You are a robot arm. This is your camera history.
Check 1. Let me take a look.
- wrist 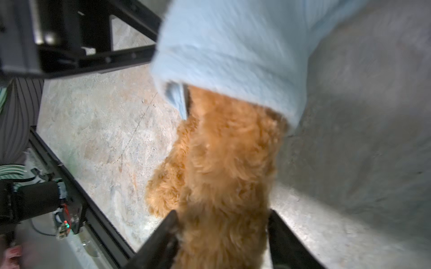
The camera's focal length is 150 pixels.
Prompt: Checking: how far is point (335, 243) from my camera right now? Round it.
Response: approx. 13cm

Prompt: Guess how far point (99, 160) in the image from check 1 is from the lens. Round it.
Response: approx. 30cm

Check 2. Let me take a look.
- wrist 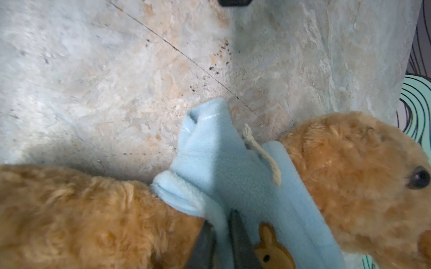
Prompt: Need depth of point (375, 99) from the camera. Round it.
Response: approx. 28cm

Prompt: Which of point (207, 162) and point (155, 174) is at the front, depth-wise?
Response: point (207, 162)

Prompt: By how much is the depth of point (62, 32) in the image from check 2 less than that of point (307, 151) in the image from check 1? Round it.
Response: 4cm

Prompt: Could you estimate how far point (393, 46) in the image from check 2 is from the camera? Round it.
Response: approx. 28cm

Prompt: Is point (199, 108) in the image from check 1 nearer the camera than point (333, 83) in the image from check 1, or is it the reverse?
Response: point (199, 108) in the image from check 1

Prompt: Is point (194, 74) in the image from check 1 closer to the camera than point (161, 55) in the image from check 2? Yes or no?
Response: yes

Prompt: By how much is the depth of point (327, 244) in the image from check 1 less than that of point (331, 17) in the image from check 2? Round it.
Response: 7cm

